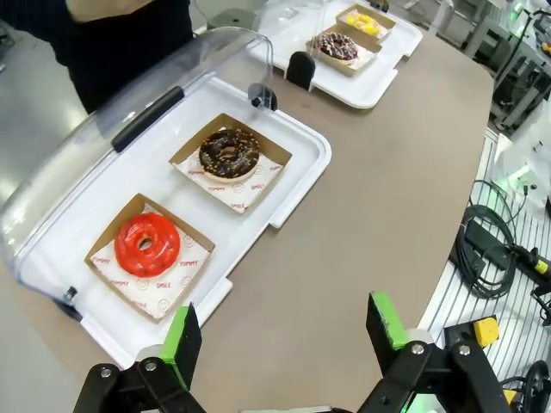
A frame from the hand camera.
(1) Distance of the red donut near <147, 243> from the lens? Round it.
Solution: Around 0.41 meters.
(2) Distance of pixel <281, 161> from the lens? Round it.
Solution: Around 0.49 meters.
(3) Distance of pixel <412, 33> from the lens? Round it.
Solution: Around 0.73 meters.
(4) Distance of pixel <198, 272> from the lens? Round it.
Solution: Around 0.40 meters.
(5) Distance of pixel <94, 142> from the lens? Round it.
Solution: Around 0.28 meters.
